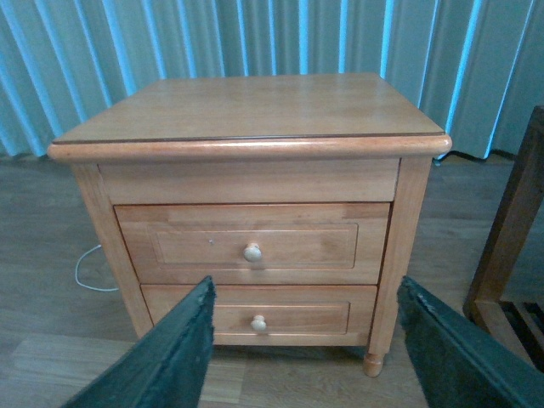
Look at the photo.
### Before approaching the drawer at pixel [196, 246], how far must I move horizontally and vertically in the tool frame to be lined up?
left by 11.8 centimetres, down by 22.2 centimetres

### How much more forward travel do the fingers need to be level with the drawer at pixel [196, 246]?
approximately 31.7 centimetres

